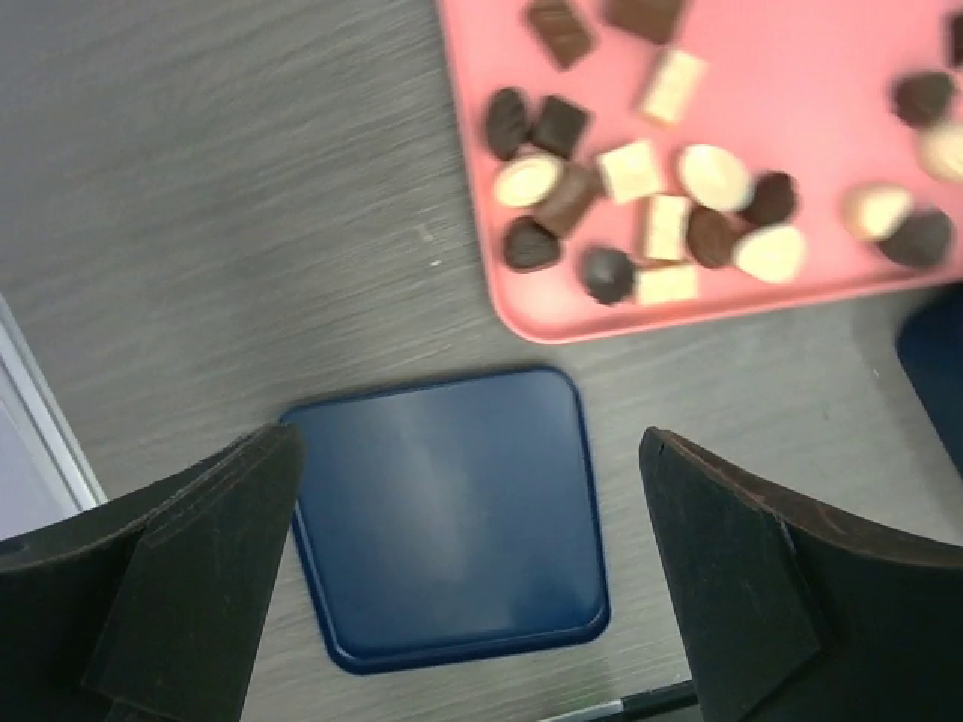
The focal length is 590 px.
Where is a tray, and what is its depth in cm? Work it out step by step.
Location: (793, 91)
Endpoints: (468, 172), (916, 165)
Size in pixels = √((916 - 468)² + (172 - 165)²) = 448 px
True size ≈ 24.1 cm
Distance from the camera = focal length · true size / size in pixels = 590 · 24.1 / 448 = 31.7 cm
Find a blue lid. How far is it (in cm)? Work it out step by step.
Location: (446, 519)
Endpoints: (298, 546), (594, 499)
Size in pixels = √((594 - 298)² + (546 - 499)²) = 300 px
True size ≈ 18.7 cm
Distance from the camera = focal length · true size / size in pixels = 590 · 18.7 / 300 = 36.8 cm
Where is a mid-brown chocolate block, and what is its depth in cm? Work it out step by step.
Location: (643, 23)
Endpoints: (608, 22), (677, 22)
Size in pixels = 677 - 608 = 69 px
True size ≈ 3.4 cm
Distance from the camera = focal length · true size / size in pixels = 590 · 3.4 / 69 = 29.1 cm
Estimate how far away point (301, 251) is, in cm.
33.0
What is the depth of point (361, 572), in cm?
37.6
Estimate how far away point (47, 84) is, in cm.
31.1
